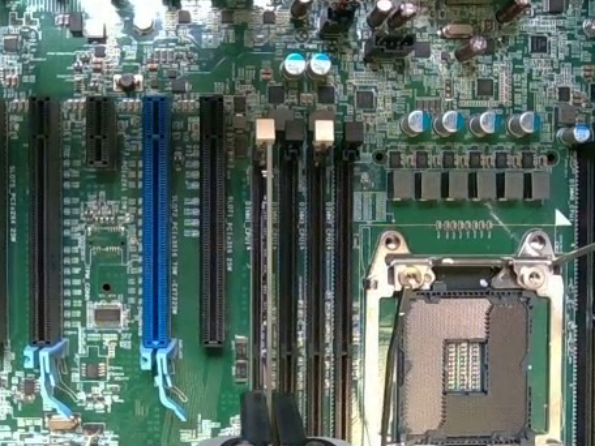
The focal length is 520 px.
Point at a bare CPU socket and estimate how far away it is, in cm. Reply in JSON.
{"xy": [463, 354], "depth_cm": 19.4}
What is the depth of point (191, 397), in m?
0.194
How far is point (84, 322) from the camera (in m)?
0.193
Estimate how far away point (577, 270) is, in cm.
19.6
